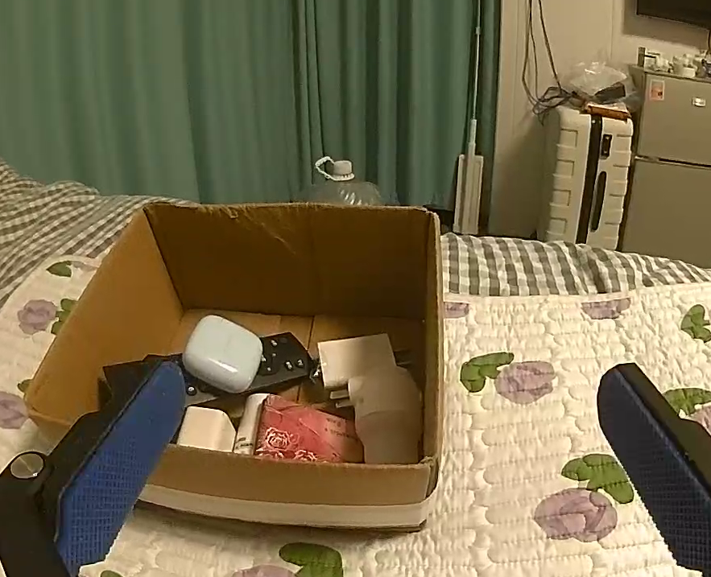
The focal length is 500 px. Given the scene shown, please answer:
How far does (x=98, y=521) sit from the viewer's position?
7.2 cm

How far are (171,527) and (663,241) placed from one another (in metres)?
1.813

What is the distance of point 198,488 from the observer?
0.242 m

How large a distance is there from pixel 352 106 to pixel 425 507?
2171 millimetres

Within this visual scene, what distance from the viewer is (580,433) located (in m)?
0.304

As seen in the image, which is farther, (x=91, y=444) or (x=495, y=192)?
(x=495, y=192)

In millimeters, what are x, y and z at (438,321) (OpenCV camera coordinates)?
(44, 18, 265)

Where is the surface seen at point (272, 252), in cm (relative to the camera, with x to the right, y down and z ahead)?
(-6.3, -2.6, 37.2)

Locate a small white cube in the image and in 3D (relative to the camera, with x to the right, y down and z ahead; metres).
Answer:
(204, 427), at (-0.092, 0.087, 0.287)

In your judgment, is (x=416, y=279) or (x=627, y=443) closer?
(x=627, y=443)

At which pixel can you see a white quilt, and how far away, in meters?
(555, 482), 0.281 meters

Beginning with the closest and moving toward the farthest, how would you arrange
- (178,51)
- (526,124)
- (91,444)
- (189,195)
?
(91,444) → (178,51) → (189,195) → (526,124)

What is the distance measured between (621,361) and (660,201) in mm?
1481

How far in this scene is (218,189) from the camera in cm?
178.6

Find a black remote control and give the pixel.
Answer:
(281,357)

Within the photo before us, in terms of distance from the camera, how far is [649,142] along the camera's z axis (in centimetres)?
142.1

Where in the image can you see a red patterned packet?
[305,430]

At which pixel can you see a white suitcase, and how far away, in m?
(583,176), 1.537 m

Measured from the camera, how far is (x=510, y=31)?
69.84 inches

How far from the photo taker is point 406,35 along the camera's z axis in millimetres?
1947

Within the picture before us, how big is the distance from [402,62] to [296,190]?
2.632 ft

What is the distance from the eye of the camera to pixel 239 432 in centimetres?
30.7

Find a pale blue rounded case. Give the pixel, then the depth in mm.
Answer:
(224, 352), 311 mm
